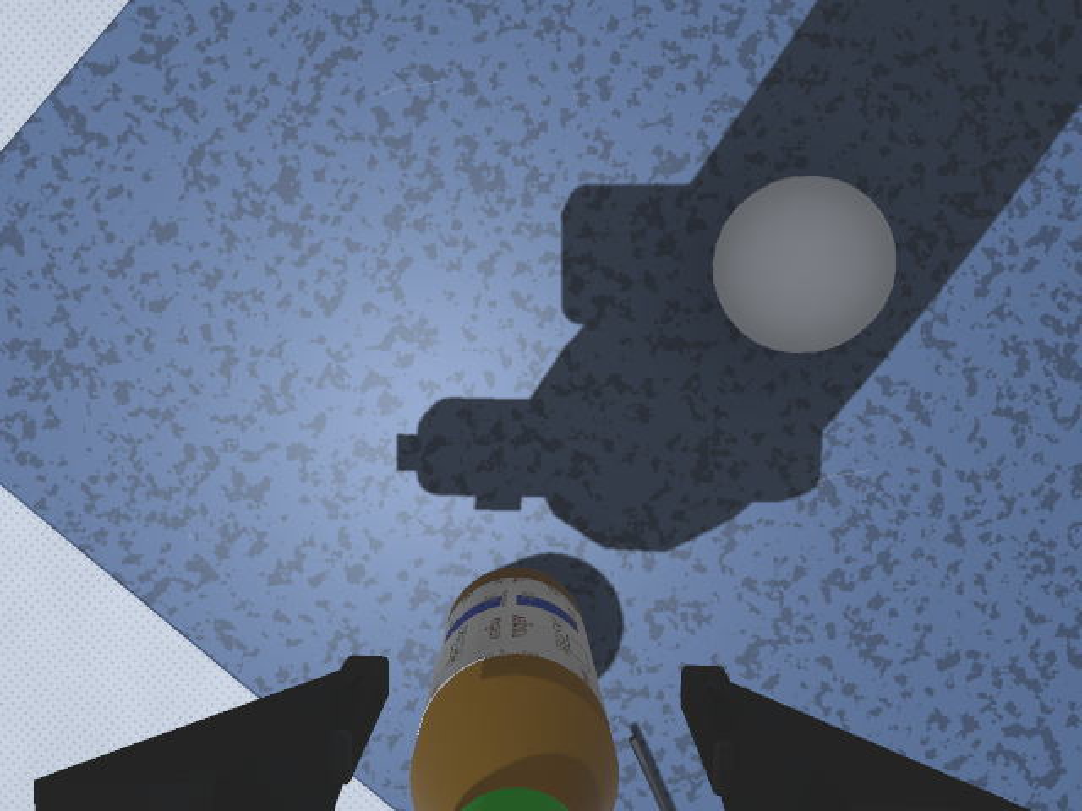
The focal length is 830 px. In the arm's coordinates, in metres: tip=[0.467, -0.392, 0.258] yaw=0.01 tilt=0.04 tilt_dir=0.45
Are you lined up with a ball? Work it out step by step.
Ball: at (803, 264)
Where the gripper would land: (524, 500)
Gap right in the picture: about 0.079 m
Gap up in the picture: about 0.081 m
Picture right, in the arm's axes = (cos(yaw), sin(yaw)) = (cos(0.01), sin(0.01)) = (1.000, 0.010)
Picture up, in the arm's axes = (-sin(yaw), cos(yaw)) = (-0.010, 1.000)
Move = gap right * picture right + gap up * picture up = 0.079 * (1.000, 0.010) + 0.081 * (-0.010, 1.000) = (0.078, 0.082) m
Target = tip + move = (0.467, -0.392) + (0.078, 0.082) = (0.545, -0.310) m
Length of the move = sqrt(0.078^2 + 0.082^2) = 0.113 m
Lined up (within 0.02 m)? 0.113 >= 0.02, so no
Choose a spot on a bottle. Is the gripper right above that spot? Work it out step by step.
Bottle: at (514, 705)
Where the gripper would land: (524, 500)
Gap right in the picture: about -0.003 m
Gap up in the picture: about -0.028 m
Picture right, in the arm's axes = (cos(yaw), sin(yaw)) = (cos(0.01), sin(0.01)) = (1.000, 0.010)
Picture up, in the arm's axes = (-sin(yaw), cos(yaw)) = (-0.010, 1.000)
Move = gap right * picture right + gap up * picture up = -0.003 * (1.000, 0.010) + (-0.028) * (-0.010, 1.000) = (-0.003, -0.028) m
Target = tip + move = (0.467, -0.392) + (-0.003, -0.028) = (0.464, -0.420) m
Length of the move = sqrt((-0.003)^2 + (-0.028)^2) = 0.028 m
Lined up (within 0.02 m)? 0.028 >= 0.02, so no
